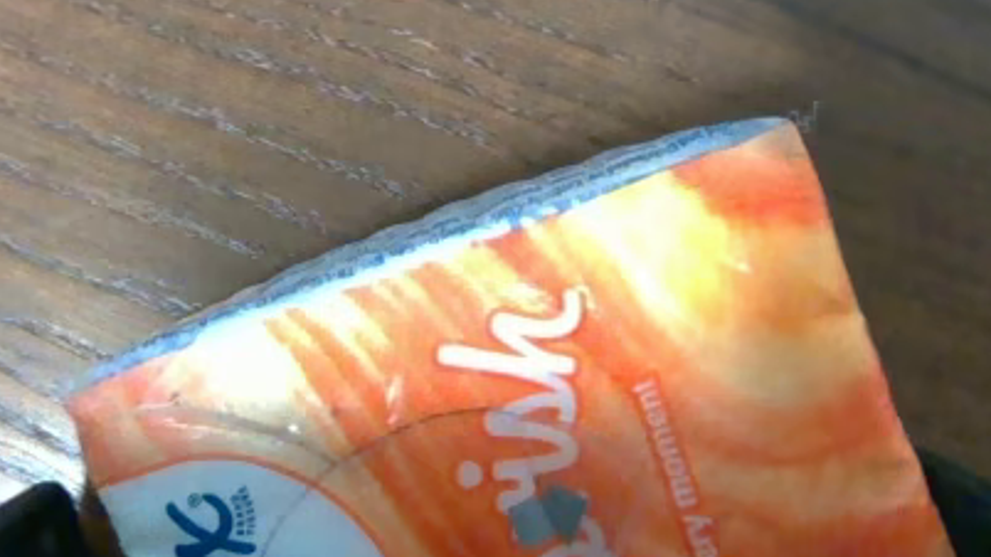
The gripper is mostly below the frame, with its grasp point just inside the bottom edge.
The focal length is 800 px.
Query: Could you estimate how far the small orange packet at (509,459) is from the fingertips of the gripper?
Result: 2.7 cm
